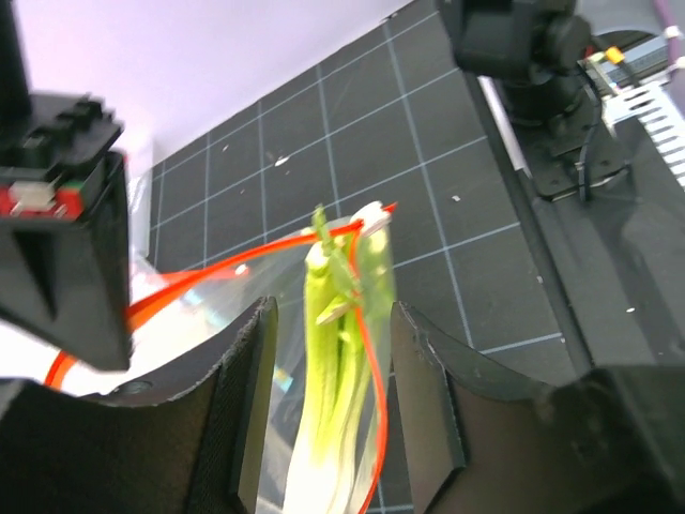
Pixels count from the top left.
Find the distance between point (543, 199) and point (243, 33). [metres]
My estimate is 0.495m.

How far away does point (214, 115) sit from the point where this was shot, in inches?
Approximately 27.4in.

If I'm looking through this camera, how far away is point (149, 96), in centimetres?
Point (149, 96) sits about 69.2cm away.

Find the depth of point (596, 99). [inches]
The camera is 14.3in from point (596, 99).

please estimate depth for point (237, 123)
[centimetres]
Looks like 65.6cm.

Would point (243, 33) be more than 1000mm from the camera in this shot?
no

